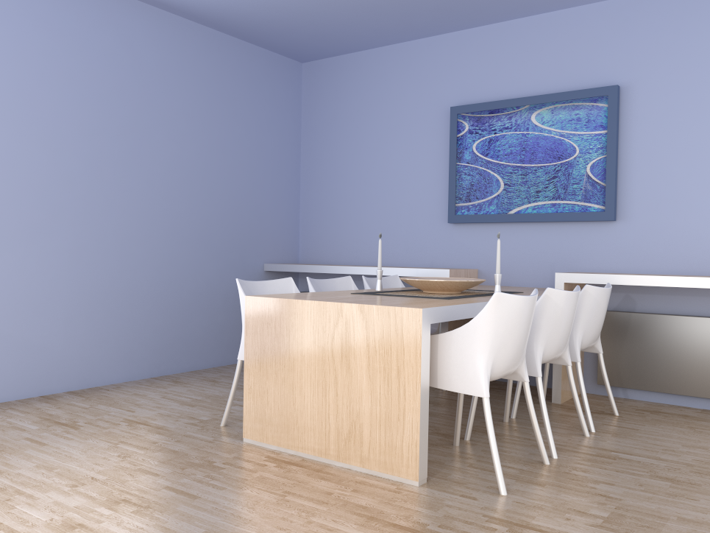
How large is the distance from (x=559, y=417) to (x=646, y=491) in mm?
1214

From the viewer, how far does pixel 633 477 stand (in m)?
2.77

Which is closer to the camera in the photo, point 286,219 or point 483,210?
point 483,210

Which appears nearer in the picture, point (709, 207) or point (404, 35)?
point (709, 207)

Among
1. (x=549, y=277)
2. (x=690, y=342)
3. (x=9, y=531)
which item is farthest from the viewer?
(x=549, y=277)

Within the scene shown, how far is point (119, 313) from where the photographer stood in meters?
4.58

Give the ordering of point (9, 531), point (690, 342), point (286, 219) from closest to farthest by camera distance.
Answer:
point (9, 531) < point (690, 342) < point (286, 219)

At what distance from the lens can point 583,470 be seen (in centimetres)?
285

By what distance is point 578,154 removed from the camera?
14.7 ft

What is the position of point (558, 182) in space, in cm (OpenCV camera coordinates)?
(143, -59, 457)

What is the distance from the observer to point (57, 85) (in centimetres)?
418

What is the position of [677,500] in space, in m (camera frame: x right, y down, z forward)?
(1.25, 0.91, 2.51)

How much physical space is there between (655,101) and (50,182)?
3934 millimetres

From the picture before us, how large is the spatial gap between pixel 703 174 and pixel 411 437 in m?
2.76

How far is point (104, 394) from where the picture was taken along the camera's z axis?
4.22 m

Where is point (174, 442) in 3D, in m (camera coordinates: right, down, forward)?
(-0.87, 0.85, 3.17)

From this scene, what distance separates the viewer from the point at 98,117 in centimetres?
441

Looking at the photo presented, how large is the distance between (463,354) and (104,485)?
152 centimetres

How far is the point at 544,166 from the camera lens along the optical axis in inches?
182

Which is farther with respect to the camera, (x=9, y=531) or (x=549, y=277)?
(x=549, y=277)

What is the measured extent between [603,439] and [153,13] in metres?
4.11

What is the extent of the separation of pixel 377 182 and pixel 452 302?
2762mm

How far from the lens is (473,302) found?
303cm
